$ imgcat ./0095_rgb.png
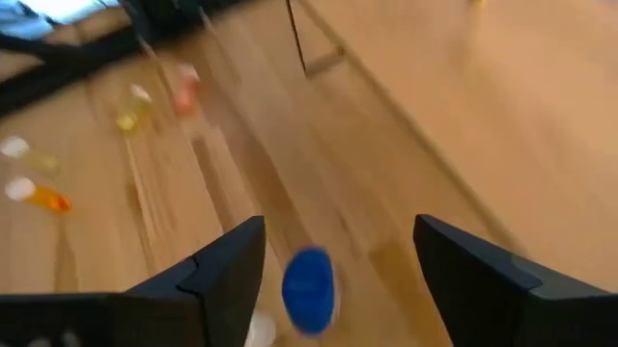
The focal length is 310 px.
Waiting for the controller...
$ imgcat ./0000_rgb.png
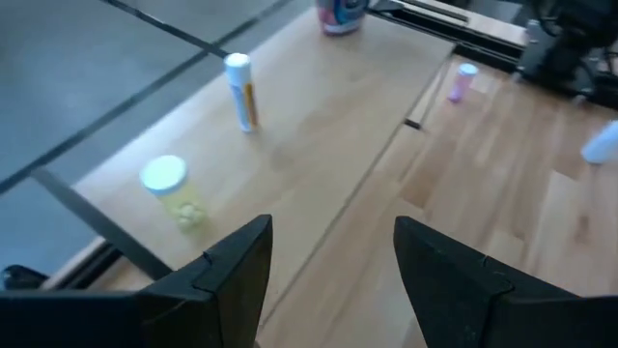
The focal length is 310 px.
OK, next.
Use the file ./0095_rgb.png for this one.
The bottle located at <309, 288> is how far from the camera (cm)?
24.0 centimeters
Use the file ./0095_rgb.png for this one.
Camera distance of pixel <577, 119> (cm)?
20.3 centimeters
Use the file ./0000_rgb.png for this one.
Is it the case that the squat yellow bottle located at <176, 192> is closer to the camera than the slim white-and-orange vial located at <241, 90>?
yep
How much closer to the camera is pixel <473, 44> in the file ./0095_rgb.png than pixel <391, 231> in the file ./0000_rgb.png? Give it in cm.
16.0 centimeters
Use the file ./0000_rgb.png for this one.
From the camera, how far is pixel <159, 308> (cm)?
3.7 centimeters
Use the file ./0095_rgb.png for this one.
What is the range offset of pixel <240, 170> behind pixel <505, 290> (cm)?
33.2 centimeters
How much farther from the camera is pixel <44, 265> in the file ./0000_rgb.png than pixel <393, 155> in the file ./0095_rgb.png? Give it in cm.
82.2 centimeters
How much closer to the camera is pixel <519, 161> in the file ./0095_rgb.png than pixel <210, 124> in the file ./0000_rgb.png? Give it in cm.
10.4 centimeters
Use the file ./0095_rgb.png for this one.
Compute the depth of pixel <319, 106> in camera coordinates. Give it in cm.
42.0 centimeters
